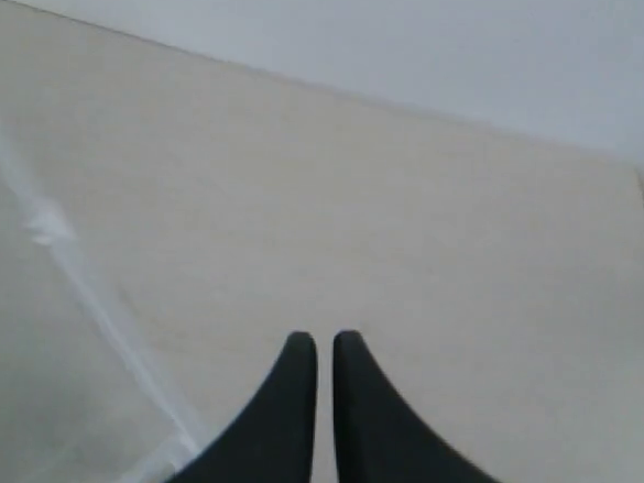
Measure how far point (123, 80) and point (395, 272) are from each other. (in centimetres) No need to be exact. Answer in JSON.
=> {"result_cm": 25}
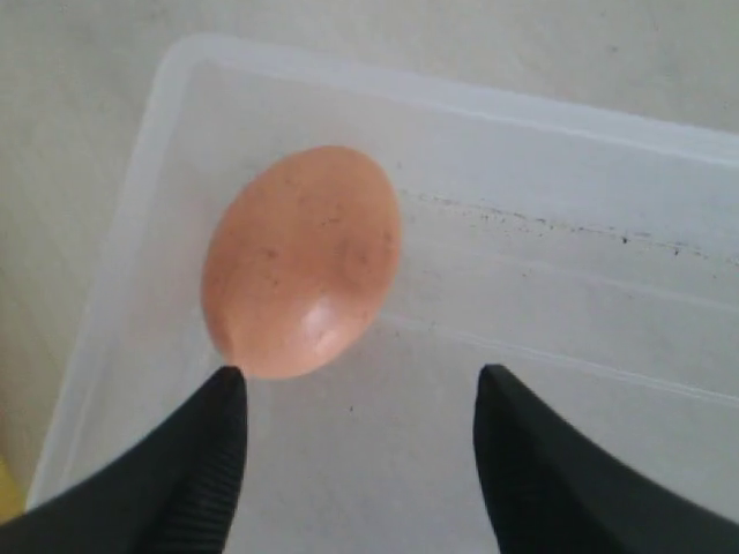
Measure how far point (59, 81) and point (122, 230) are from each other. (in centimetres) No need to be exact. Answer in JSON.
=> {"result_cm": 5}
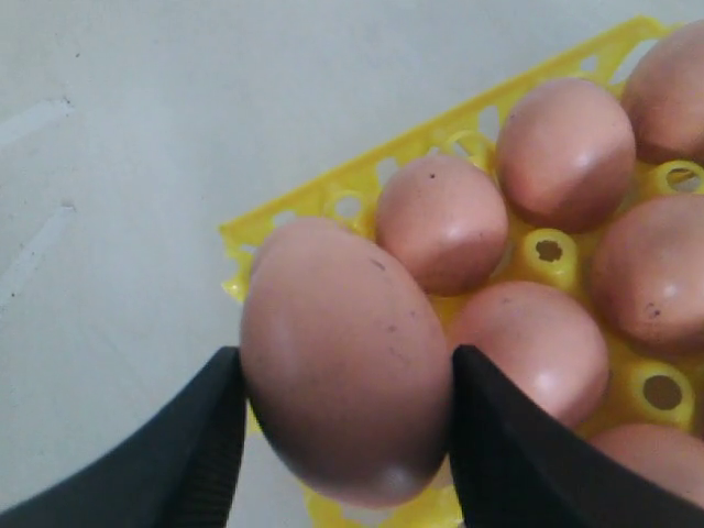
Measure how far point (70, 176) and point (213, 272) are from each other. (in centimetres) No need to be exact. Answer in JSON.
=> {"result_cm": 11}
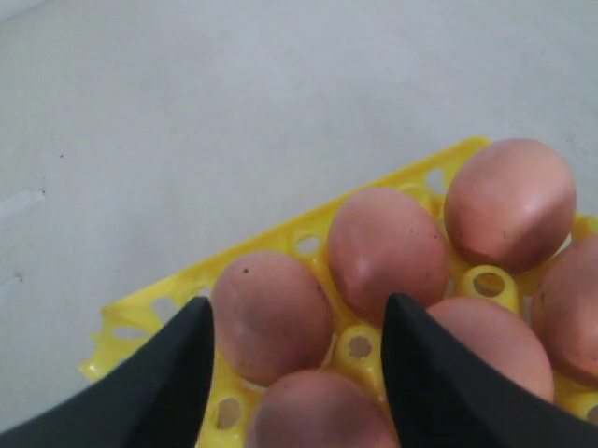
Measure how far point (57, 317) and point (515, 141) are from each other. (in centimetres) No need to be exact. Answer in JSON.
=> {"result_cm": 24}
